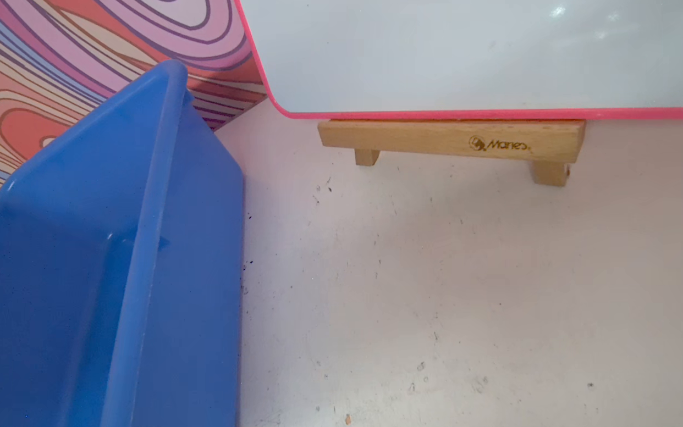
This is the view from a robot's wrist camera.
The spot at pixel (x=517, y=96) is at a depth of 23.5 cm.
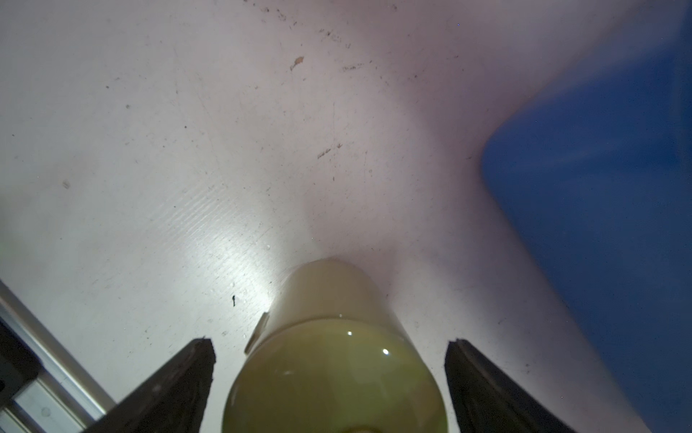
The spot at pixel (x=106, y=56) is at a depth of 15.1 cm.
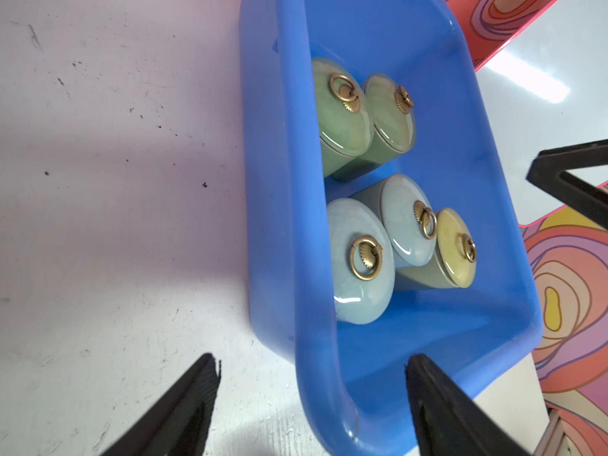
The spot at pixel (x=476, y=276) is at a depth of 29.9 cm.
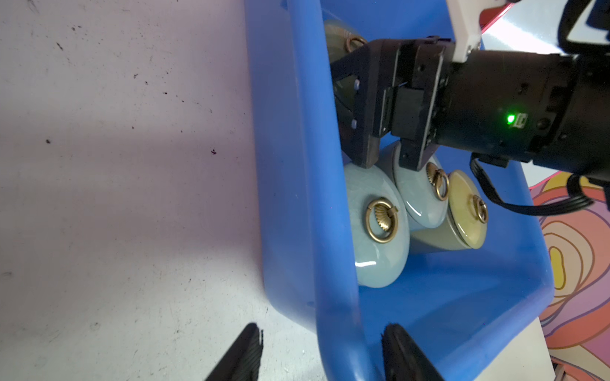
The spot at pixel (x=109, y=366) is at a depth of 14.2 cm.
